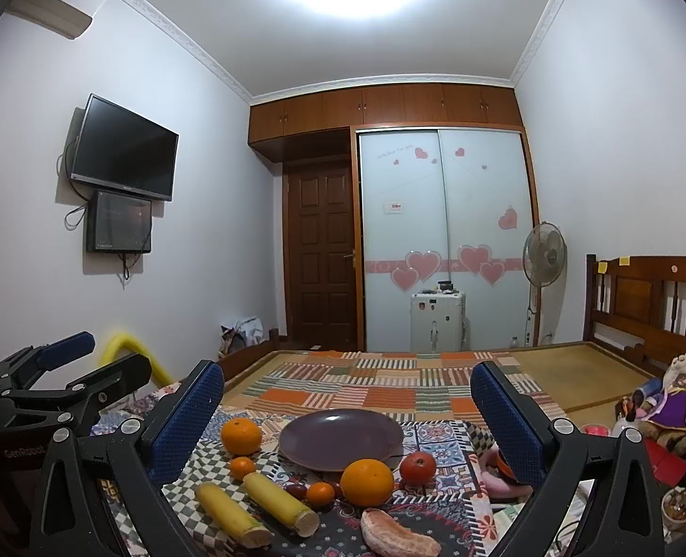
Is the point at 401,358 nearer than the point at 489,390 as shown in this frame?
No

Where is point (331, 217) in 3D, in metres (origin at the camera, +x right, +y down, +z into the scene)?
(-0.119, -0.643, 3.024)

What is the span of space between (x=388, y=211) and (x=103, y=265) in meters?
2.03

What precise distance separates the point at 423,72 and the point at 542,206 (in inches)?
60.50

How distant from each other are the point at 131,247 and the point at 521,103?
120.38 inches

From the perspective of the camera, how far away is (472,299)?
2.16 metres

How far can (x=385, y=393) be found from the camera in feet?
3.34

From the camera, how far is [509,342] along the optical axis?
208.5 centimetres

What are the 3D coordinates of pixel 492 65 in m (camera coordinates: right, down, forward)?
(1.272, -1.842, 1.767)

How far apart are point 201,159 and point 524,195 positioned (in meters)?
2.56

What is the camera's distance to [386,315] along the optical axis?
7.685 feet

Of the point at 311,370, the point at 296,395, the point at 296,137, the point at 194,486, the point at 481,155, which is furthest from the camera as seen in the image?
the point at 296,137

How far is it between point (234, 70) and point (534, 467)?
2790 millimetres

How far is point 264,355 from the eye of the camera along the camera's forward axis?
149.1 centimetres

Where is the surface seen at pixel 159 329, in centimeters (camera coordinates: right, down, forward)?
(-107.0, 29.3, 144.8)

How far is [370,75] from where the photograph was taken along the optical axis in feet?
7.09

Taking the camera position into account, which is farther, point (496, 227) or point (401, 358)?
point (496, 227)

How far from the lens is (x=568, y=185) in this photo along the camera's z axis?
1.46 metres

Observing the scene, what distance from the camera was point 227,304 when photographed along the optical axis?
2212mm

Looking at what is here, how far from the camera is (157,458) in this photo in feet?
0.20

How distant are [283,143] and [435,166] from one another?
1.45 m

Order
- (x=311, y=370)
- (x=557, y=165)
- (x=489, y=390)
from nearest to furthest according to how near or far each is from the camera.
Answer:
(x=489, y=390), (x=311, y=370), (x=557, y=165)

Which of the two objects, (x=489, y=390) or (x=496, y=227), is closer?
(x=489, y=390)
